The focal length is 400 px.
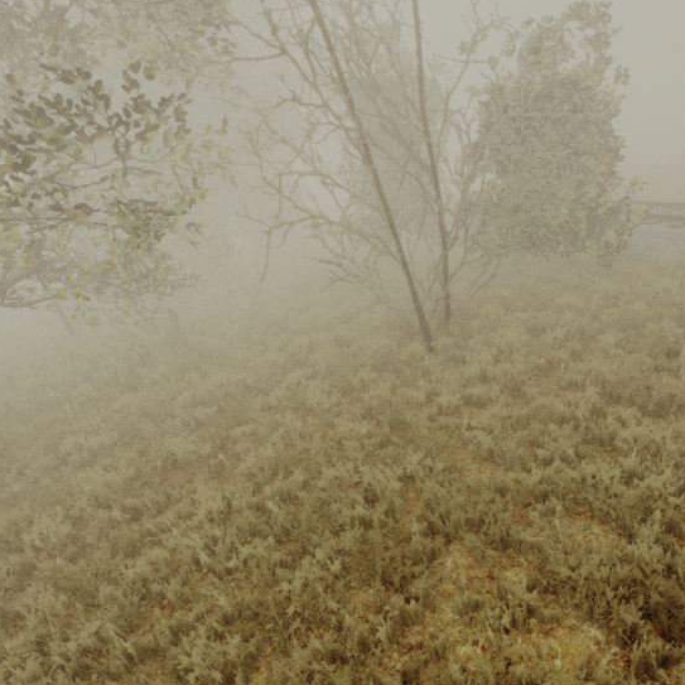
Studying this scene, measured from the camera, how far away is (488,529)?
4.14 meters

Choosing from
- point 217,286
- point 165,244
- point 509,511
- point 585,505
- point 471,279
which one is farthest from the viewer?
point 165,244

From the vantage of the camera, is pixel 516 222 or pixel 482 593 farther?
pixel 516 222

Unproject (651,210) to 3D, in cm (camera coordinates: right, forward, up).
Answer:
(1093, 1398, 466)

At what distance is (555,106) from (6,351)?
58.6ft

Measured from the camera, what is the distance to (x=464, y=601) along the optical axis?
3.50m

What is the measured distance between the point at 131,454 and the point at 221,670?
3498 millimetres

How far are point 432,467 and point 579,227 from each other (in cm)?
775

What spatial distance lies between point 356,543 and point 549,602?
6.14 feet

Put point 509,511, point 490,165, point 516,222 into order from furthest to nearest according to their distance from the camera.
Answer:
point 516,222 > point 490,165 > point 509,511

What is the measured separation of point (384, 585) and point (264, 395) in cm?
506

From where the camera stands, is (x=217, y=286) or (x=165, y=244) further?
(x=165, y=244)

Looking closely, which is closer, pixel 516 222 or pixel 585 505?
pixel 585 505

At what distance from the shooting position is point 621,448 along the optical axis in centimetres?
479

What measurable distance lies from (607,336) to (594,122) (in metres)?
5.33

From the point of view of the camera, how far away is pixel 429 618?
359cm

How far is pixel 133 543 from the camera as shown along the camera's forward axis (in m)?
5.06

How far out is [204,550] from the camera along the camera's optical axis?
4.67 m

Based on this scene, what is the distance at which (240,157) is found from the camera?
19423 mm

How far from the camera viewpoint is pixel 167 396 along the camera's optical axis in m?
8.55

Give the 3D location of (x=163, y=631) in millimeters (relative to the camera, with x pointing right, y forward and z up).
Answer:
(-1693, 3806, -2742)

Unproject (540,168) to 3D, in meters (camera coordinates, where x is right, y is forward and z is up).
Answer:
(4.89, 9.91, 4.28)

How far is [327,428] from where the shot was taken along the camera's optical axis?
22.3ft
